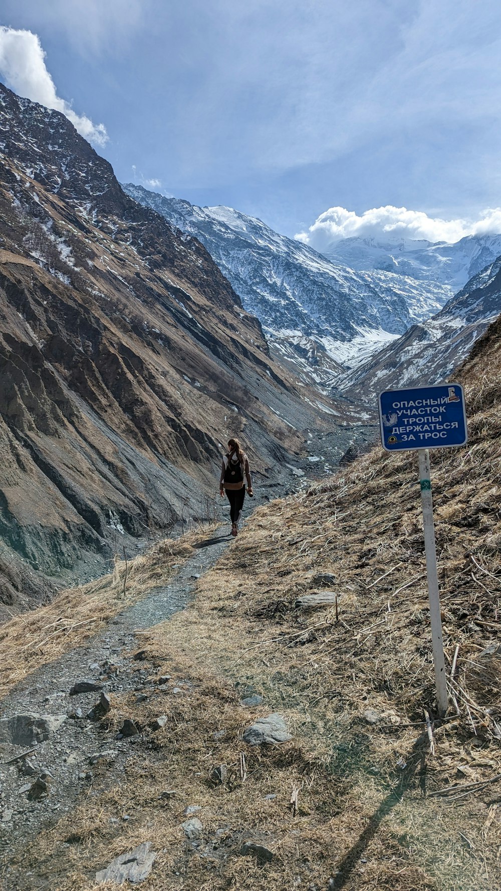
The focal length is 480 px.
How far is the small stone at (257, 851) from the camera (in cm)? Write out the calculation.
Opposite edges: (241, 846), (274, 857)
Real size ≈ 19.3 cm
Apparent size = √((274 - 241)² + (857 - 846)²) = 35 px
Distance = focal length × real size / apparent size = 480 × 19.3 / 35 = 264.7 cm
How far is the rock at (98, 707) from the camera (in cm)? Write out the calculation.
Opposite edges: (106, 694), (90, 719)
Real size ≈ 25.9 cm
Apparent size = √((106 - 90)² + (719 - 694)²) = 30 px
Distance = focal length × real size / apparent size = 480 × 25.9 / 30 = 414.4 cm
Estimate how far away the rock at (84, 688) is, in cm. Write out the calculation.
Opposite edges: (69, 690), (102, 685)
Real size ≈ 31.2 cm
Apparent size = √((102 - 69)² + (690 - 685)²) = 33 px
Distance = focal length × real size / apparent size = 480 × 31.2 / 33 = 453.8 cm
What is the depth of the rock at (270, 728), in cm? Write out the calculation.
Opposite edges: (242, 739), (286, 724)
Real size ≈ 34.9 cm
Apparent size = √((286 - 242)² + (739 - 724)²) = 46 px
Distance = focal length × real size / apparent size = 480 × 34.9 / 46 = 364.2 cm
